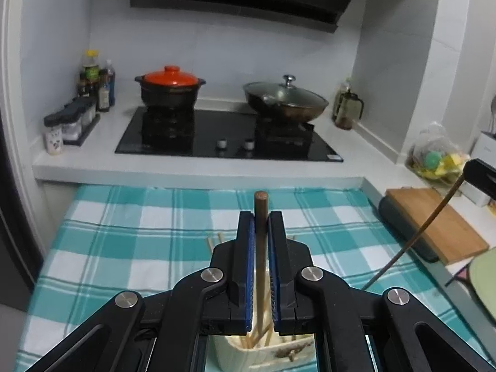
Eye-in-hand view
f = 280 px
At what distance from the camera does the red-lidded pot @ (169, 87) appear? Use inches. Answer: About 32.8 in.
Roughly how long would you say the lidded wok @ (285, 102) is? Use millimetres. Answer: About 307 mm.
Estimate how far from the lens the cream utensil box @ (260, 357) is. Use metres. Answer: About 0.279 m.
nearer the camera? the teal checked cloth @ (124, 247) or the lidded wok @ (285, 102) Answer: The teal checked cloth.
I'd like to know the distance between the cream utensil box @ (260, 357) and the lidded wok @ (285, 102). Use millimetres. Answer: About 742 mm.
